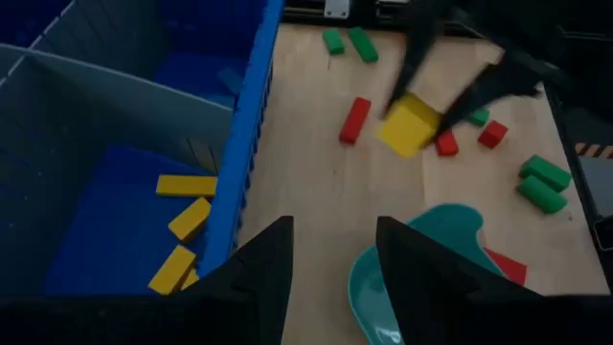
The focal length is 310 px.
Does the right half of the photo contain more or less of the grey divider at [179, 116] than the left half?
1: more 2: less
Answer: 2: less
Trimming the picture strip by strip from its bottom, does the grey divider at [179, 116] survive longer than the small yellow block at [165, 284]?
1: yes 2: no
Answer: 1: yes
